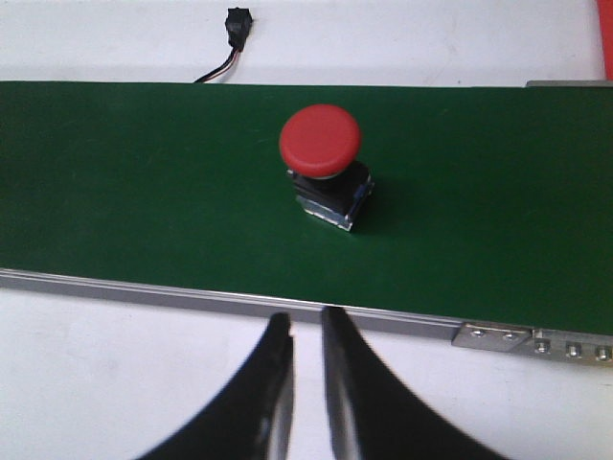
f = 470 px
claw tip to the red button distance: 0.113 meters
